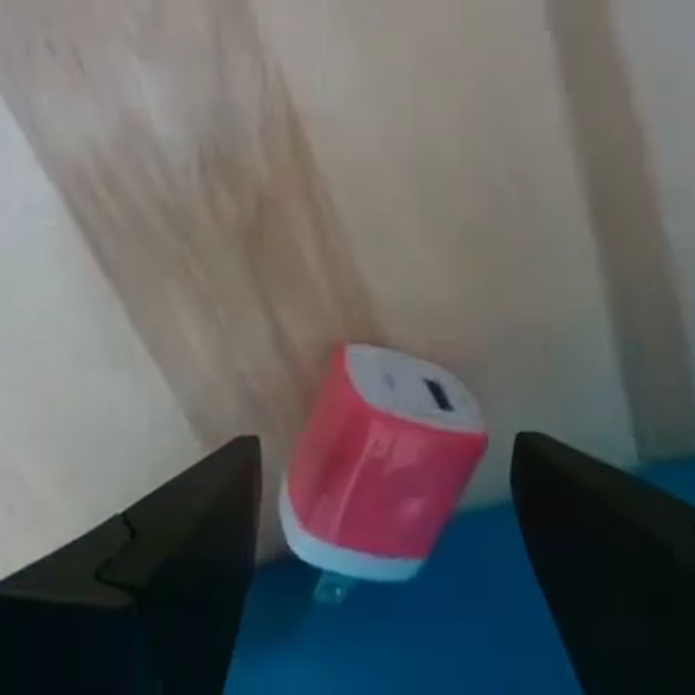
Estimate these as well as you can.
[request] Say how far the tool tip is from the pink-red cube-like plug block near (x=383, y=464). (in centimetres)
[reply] around 0.5 centimetres
